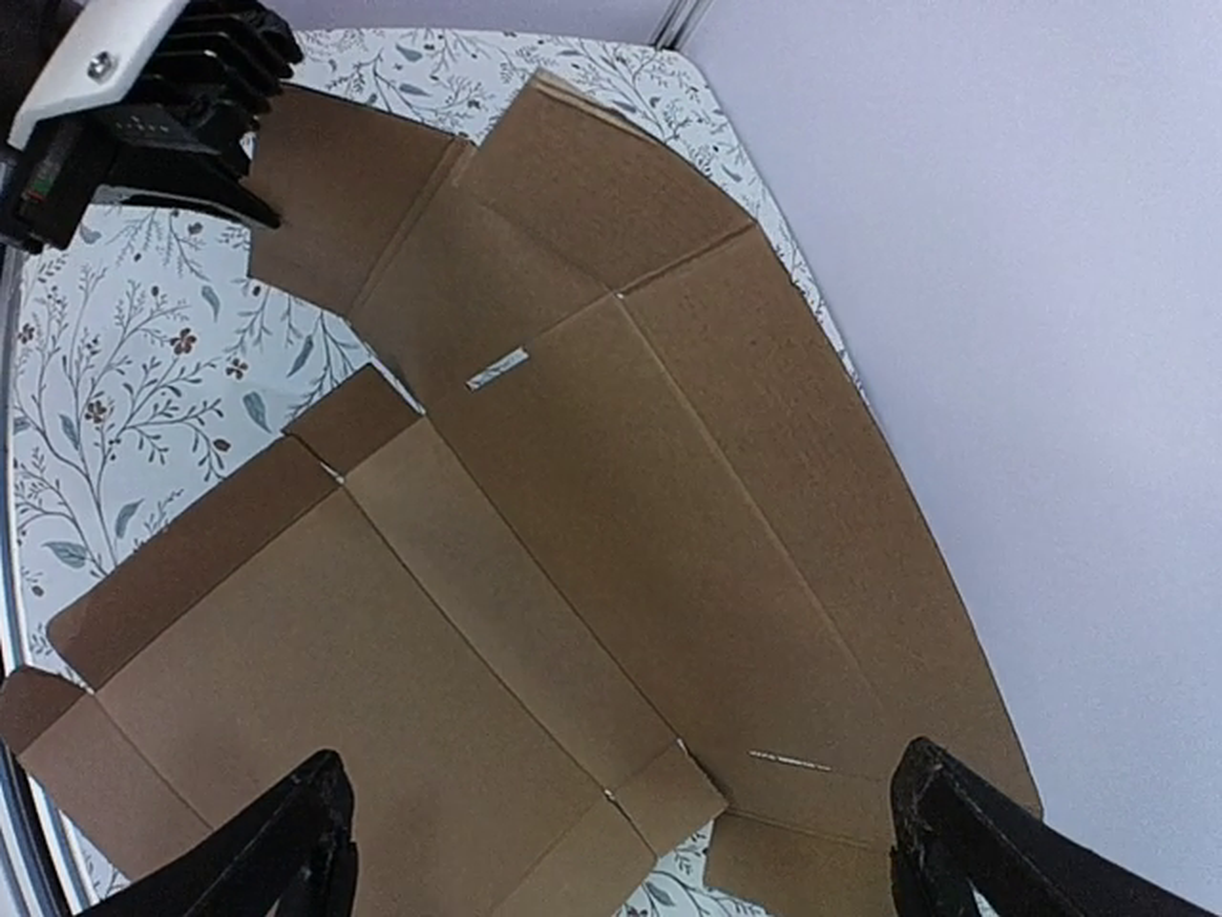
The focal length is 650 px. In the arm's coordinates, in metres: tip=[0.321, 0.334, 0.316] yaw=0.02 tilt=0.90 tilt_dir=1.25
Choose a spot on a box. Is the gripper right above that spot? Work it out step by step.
Box: pixel (587, 616)
Spot straight below the gripper: (421, 729)
Offset right in the picture ≈ 0.091 m
Offset up in the picture ≈ 0.070 m
Picture right, in the arm's axes = (cos(yaw), sin(yaw)) = (cos(0.02), sin(0.02)) = (1.000, 0.020)
Picture up, in the arm's axes = (-sin(yaw), cos(yaw)) = (-0.020, 1.000)
Move = offset right · picture right + offset up · picture up = 0.091 · (1.000, 0.020) + 0.070 · (-0.020, 1.000) = (0.090, 0.072) m
Goal = tip + move = (0.321, 0.334) + (0.090, 0.072) = (0.411, 0.406) m
Distance to move = √(0.090² + 0.072²) = 0.115 m
Lined up (within 0.02 m)? 0.115 ≥ 0.02, so no
